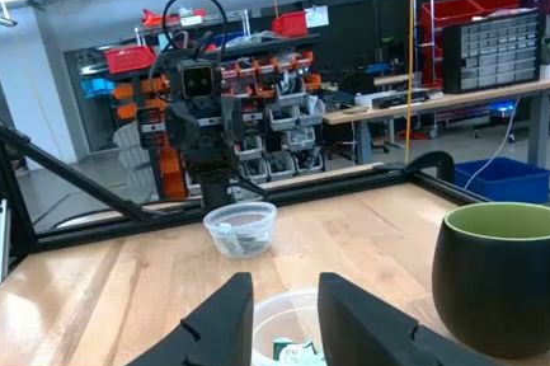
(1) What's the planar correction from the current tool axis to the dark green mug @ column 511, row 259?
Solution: right by 0.172 m, down by 0.070 m
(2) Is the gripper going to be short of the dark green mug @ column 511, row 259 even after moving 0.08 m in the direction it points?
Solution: yes
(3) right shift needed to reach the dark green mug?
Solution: yes
